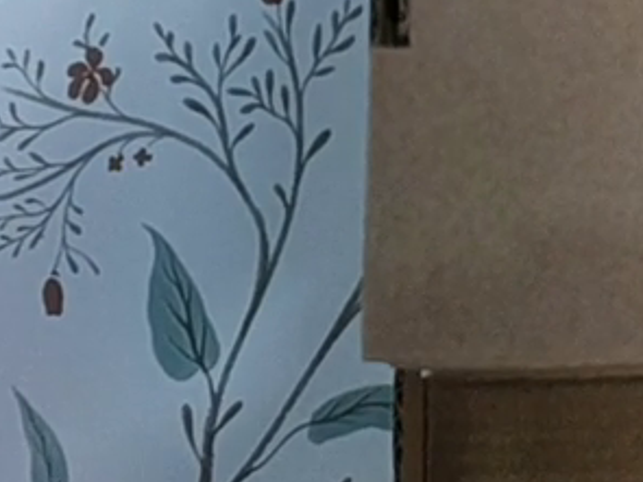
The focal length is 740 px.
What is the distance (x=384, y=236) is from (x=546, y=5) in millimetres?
32

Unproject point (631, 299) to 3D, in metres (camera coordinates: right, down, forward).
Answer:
(0.031, 0.006, 0.070)

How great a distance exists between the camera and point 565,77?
2.96 inches

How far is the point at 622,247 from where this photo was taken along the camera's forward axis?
71mm

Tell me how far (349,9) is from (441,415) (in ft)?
0.276

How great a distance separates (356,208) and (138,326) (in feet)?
0.169

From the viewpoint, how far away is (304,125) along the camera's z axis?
0.149 m

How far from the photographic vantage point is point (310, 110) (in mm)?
150

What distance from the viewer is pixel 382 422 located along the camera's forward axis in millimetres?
138

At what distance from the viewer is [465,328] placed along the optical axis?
0.240 ft

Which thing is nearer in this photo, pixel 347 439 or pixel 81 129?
pixel 347 439

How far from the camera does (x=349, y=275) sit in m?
0.143

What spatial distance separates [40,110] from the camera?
0.164m

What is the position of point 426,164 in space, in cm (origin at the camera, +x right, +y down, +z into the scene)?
(1.1, -0.8, 7.6)

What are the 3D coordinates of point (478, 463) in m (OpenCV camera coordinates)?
(0.026, 0.038, 0.122)

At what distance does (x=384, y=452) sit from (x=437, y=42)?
0.280 ft

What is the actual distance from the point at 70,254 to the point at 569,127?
0.117 meters

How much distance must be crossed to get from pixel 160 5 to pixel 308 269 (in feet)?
0.229

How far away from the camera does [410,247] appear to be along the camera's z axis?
0.075 m

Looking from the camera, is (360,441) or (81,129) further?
(81,129)
